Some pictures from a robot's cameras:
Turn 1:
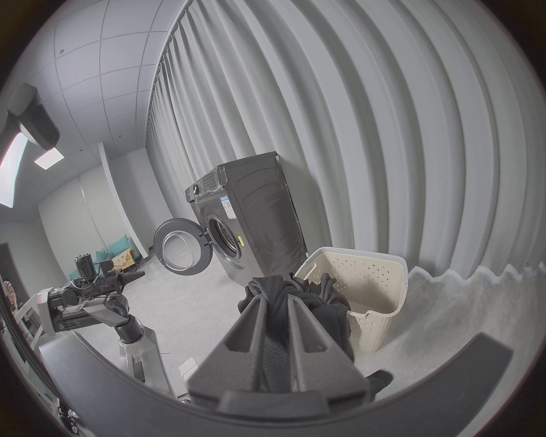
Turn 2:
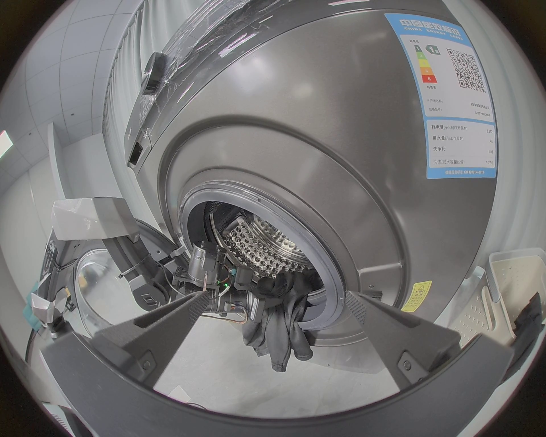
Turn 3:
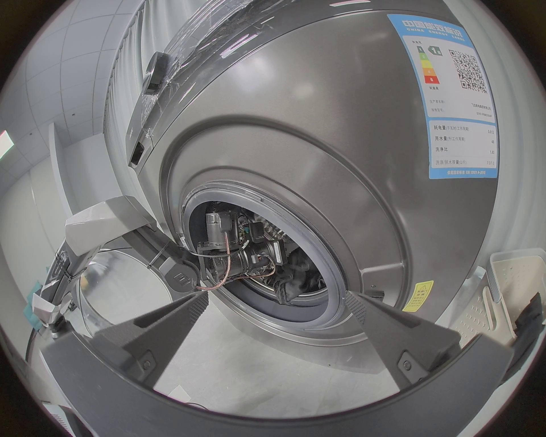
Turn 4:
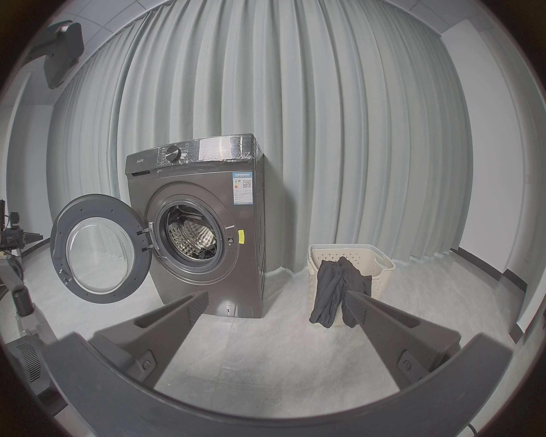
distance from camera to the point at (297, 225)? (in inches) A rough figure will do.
38 in.
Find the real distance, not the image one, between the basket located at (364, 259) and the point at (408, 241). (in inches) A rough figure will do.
28 in.
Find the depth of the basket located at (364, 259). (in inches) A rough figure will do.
29 in.
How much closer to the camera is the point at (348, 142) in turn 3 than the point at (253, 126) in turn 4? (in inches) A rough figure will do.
31 in.
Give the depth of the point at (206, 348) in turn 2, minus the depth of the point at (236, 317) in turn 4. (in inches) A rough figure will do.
-7 in.
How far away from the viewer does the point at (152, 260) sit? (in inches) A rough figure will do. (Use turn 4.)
23 in.
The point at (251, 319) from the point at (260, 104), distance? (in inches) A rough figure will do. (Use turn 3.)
19 in.
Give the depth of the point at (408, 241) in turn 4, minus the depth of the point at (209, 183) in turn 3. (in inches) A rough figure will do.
33 in.
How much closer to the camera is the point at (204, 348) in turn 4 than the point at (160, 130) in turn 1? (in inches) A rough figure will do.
56 in.
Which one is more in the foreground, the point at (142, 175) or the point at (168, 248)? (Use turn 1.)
The point at (168, 248).
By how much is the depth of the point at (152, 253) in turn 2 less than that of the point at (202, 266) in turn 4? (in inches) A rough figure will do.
13 in.
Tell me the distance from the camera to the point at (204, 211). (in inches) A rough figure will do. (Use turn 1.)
35 in.
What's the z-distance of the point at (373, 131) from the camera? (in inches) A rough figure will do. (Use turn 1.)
20 in.
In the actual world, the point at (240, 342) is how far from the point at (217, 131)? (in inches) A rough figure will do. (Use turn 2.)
30 in.
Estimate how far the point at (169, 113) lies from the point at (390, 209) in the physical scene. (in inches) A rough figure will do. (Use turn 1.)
98 in.
